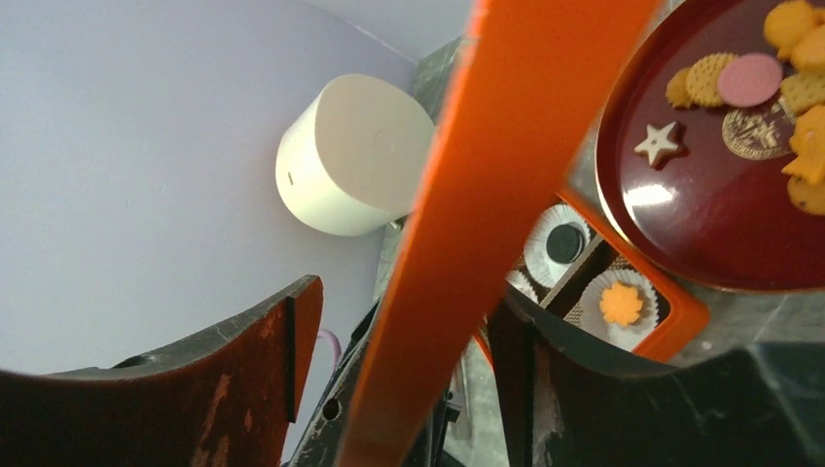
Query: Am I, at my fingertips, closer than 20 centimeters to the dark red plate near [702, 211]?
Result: No.
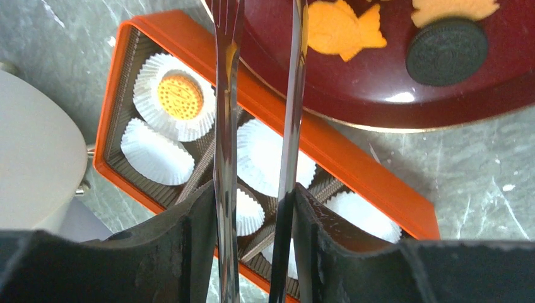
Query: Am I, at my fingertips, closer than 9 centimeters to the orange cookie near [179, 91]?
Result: No.
